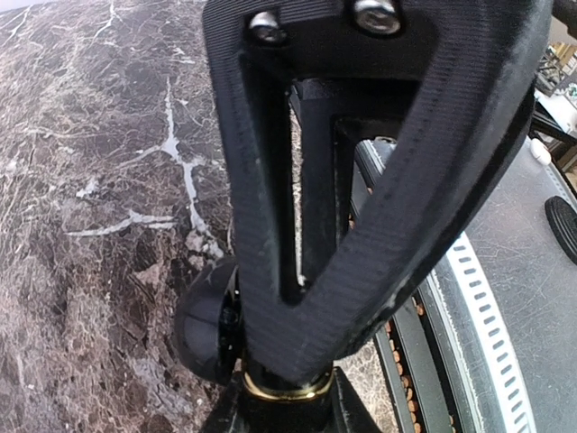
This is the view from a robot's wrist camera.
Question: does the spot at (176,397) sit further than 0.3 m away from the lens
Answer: No.

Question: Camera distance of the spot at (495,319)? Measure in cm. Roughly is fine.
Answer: Around 20 cm.

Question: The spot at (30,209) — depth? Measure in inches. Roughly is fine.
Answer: Around 6 in.

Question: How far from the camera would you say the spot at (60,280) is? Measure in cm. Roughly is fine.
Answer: Around 14 cm.

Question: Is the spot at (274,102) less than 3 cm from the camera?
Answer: No.

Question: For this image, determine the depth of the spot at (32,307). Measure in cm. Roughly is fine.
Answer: Around 13 cm.

